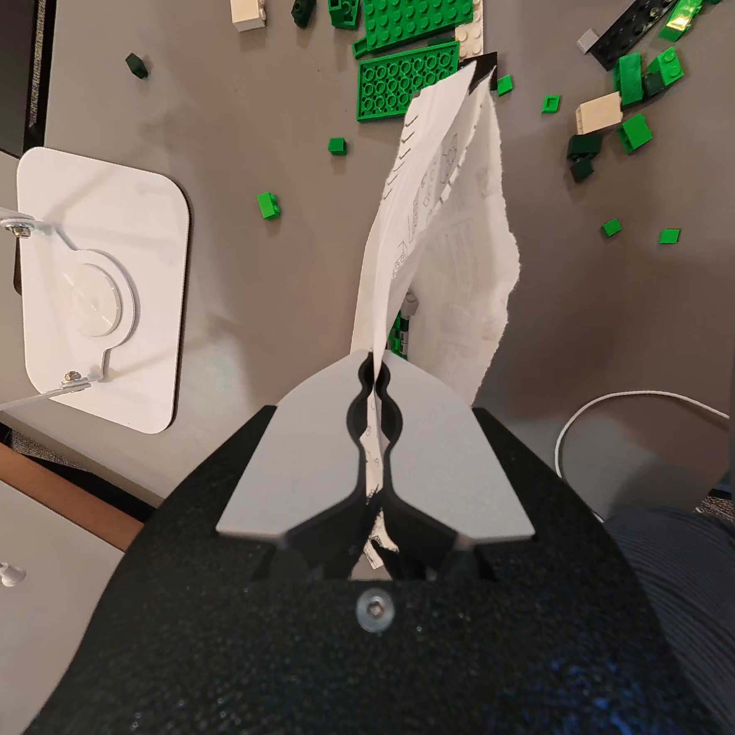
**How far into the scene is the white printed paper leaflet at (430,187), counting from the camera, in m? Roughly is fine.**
Its depth is about 0.12m.

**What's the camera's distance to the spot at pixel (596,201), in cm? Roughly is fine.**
It's about 21cm away.

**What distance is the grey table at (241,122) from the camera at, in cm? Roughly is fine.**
Depth: 25cm.

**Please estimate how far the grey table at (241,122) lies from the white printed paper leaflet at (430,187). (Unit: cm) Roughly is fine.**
~21cm

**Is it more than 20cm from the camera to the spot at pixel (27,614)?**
yep

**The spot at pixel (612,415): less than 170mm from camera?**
nope

